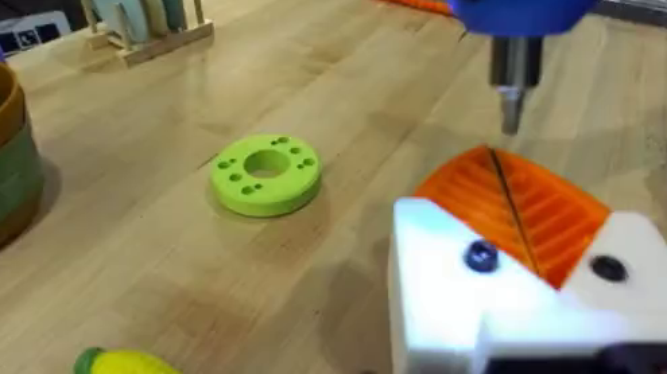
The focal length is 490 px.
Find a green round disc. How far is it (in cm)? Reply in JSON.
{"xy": [264, 179], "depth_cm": 39.3}
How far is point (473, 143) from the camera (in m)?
0.48
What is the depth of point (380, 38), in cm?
66.4
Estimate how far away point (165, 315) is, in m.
0.31
